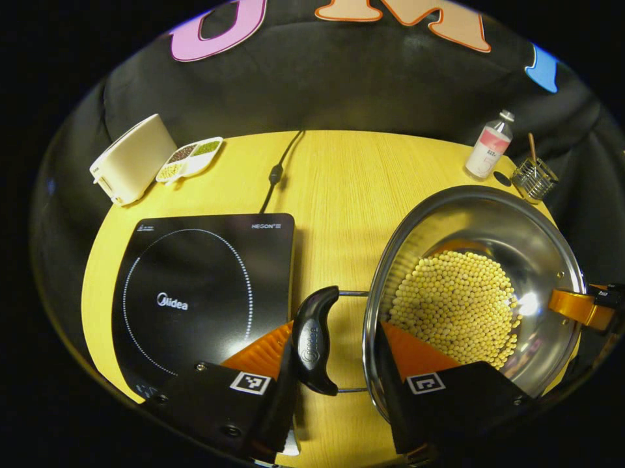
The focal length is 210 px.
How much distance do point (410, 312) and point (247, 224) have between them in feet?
0.664

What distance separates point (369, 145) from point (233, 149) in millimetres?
303

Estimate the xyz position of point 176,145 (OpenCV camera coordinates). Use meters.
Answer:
(-0.408, -0.291, 0.461)

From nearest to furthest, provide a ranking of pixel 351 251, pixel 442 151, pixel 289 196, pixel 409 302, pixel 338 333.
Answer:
1. pixel 409 302
2. pixel 338 333
3. pixel 351 251
4. pixel 289 196
5. pixel 442 151

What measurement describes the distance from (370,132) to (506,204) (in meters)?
0.381

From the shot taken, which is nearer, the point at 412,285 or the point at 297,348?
the point at 297,348

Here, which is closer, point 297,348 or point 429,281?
point 297,348

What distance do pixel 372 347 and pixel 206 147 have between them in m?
0.537

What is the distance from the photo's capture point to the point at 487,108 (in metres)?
0.266

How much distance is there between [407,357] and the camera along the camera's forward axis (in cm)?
8.1

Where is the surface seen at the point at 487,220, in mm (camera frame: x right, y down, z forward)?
(185, -19, 164)

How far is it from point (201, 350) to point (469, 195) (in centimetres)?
30.4

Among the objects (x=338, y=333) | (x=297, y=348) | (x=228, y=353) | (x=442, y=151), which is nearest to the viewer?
(x=297, y=348)

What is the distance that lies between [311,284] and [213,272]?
0.360ft

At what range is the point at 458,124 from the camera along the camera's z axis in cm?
34.6

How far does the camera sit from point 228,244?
216mm

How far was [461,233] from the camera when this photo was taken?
0.185 m

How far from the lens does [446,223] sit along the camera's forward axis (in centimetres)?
17.3

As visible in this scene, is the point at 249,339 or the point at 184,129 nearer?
the point at 249,339

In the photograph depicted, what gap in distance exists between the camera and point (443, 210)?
15.7 centimetres

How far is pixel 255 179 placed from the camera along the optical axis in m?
0.345

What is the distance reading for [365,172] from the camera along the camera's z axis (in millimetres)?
338

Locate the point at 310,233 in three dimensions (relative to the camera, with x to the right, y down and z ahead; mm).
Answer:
(-3, 0, 272)
